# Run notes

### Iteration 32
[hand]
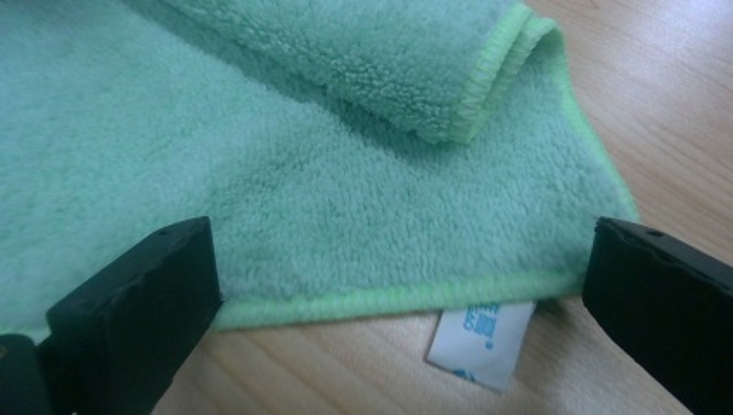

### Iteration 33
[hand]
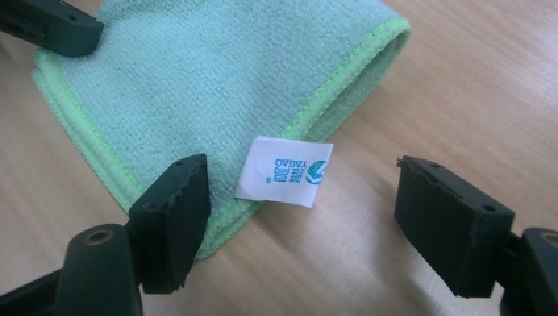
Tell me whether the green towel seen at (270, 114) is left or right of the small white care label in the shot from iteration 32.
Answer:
left
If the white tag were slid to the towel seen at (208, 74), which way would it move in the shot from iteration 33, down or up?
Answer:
up
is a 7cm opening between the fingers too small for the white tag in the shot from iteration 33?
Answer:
no
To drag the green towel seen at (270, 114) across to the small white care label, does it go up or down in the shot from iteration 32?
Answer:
down
